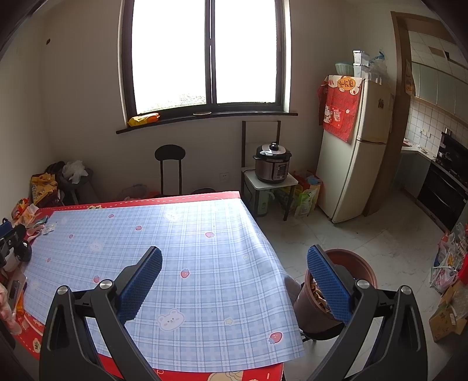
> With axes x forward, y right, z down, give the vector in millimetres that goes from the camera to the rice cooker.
(1272, 284, -268)
